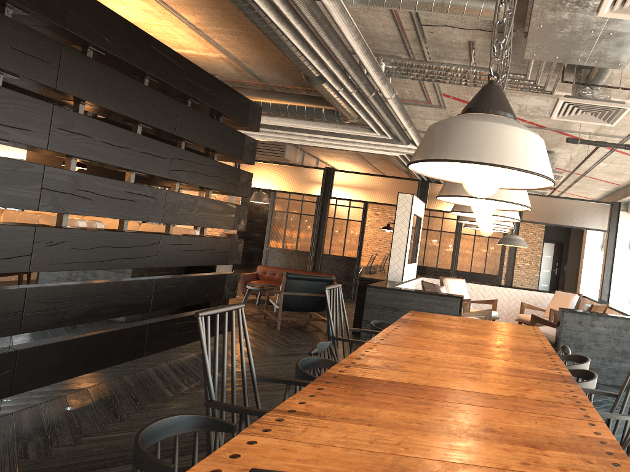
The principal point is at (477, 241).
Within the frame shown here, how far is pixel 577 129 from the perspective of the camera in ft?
21.4

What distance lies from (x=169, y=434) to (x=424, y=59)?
3924 millimetres

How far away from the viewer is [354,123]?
7.72 m

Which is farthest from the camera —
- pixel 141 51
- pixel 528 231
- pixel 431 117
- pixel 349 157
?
pixel 528 231

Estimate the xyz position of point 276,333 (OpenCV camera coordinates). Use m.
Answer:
(-2.64, 1.22, 6.74)

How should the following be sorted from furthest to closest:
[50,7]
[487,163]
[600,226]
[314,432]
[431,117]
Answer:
[600,226] → [431,117] → [50,7] → [314,432] → [487,163]

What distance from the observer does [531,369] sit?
2.75 meters

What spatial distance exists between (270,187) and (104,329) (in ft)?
22.9

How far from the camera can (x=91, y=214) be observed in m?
3.62

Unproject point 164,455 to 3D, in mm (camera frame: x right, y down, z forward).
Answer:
(-1787, 1230, 2931)

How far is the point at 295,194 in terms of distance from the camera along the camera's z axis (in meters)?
10.6

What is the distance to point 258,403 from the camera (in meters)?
2.22

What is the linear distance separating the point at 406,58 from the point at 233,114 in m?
2.20

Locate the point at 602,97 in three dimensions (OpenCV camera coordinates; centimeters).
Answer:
(106, -123, 436)

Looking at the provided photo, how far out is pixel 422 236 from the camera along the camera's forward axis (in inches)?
453

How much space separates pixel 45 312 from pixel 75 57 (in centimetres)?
167

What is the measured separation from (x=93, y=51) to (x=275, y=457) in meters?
3.70

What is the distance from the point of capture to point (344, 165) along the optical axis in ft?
40.6

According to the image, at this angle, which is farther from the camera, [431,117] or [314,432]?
[431,117]

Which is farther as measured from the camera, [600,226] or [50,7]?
[600,226]

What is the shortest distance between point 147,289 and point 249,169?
6.81 meters

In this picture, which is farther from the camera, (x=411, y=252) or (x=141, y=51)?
(x=411, y=252)

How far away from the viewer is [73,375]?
3.64 meters
